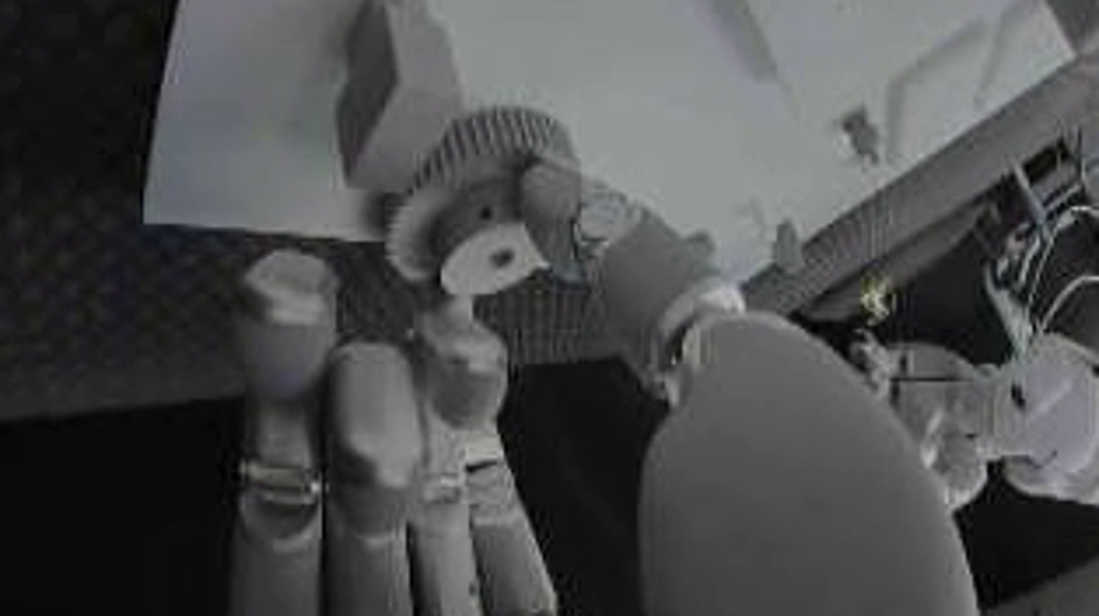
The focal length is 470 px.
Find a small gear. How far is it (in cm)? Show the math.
Pixel: (491, 145)
Endpoints: (386, 248), (544, 114)
Apparent size = sqrt((544 - 386)^2 + (248 - 114)^2) = 207 px
True size: about 5.2 cm
Depth = focal length * true size / apparent size = 470 * 5.2 / 207 = 11.8 cm
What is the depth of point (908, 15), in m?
0.122
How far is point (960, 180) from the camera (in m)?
0.413
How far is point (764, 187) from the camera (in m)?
0.224
